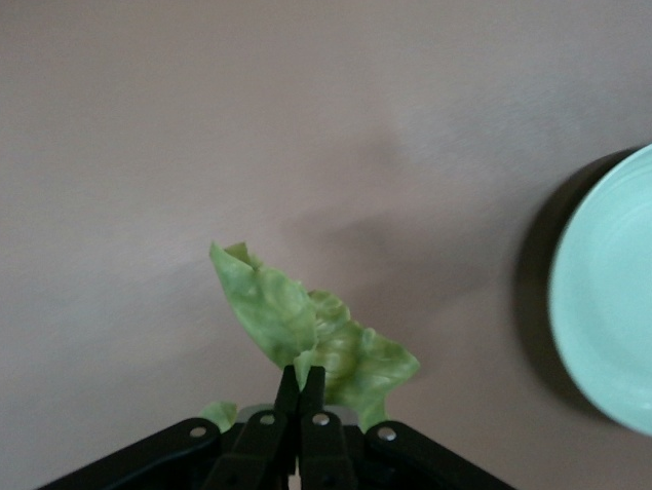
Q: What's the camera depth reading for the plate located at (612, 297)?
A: 10.1 inches.
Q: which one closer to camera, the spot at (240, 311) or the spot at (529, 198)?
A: The spot at (240, 311).
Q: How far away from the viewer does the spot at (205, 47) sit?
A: 10.0 inches.
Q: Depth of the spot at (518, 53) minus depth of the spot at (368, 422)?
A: 4.2 inches.
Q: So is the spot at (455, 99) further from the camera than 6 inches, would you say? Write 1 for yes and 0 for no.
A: 1
